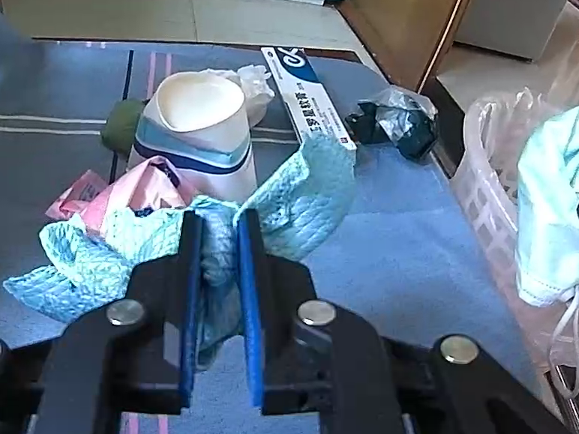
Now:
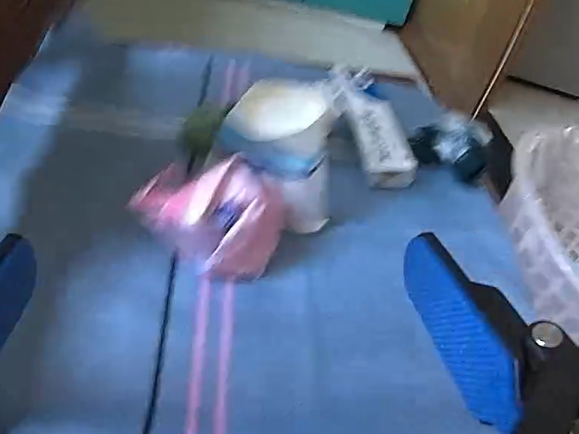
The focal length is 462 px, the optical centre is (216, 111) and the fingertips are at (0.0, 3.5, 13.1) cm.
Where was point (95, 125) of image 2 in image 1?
[18, 127]
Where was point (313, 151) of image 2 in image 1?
[238, 143]
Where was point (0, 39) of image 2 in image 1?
out of view
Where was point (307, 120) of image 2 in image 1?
[223, 113]
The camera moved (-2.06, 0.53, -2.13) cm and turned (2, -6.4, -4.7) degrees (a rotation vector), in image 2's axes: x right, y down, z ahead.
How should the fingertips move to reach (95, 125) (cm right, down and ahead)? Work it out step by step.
In image 1: (18, 127)
Lens distortion: too large to triangulate
Depth by eye ≈ 36.5 cm
Right of the camera ≈ -9.8 cm
Down from the camera ≈ 1.2 cm
From the fingertips = (right, down, depth) - fingertips = (-9.8, 1.2, 36.5) - (0.0, 3.5, 13.1) = (-9.8, -2.3, 23.4) cm
Between the fingers? no
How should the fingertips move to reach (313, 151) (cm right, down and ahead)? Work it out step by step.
In image 1: (238, 143)
Lens distortion: too large to triangulate
Depth by eye ≈ 27.3 cm
Right of the camera ≈ 5.8 cm
Down from the camera ≈ 2.5 cm
From the fingertips = (right, down, depth) - fingertips = (5.8, 2.5, 27.3) - (0.0, 3.5, 13.1) = (5.8, -1.0, 14.2) cm
Between the fingers? no
